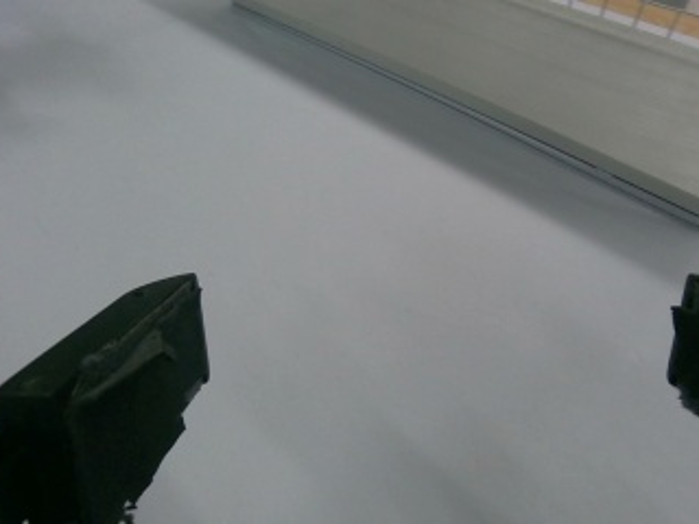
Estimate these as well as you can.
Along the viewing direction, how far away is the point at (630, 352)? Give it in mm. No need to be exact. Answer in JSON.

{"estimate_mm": 183}

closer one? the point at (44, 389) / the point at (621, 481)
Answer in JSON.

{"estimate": "point at (44, 389)"}

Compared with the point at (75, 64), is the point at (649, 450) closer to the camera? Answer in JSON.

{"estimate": true}

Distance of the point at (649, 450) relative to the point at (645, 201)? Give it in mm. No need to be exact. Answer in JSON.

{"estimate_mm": 135}

